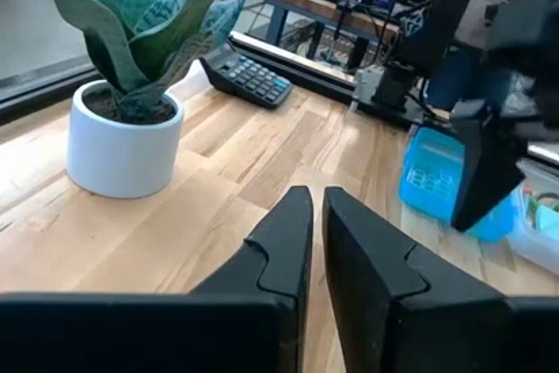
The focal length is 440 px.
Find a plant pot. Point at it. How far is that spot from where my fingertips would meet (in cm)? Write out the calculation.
Where the fingertips would meet: pixel (324, 210), depth ≈ 11.0 cm
Plant pot: pixel (120, 153), depth ≈ 37.3 cm
Forward = object depth - fingertip depth = 37.3 - 11.0 = 26.3 cm
Right of the fingertips ≈ -14.9 cm
Down from the fingertips ≈ -0.2 cm
Total distance = √(forward² + right² + down²) = √(26.3² + (-14.9)² + (-0.2)²) = 30.2 cm
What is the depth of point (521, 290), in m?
0.448
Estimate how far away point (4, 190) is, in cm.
36.0
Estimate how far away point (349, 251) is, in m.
0.080
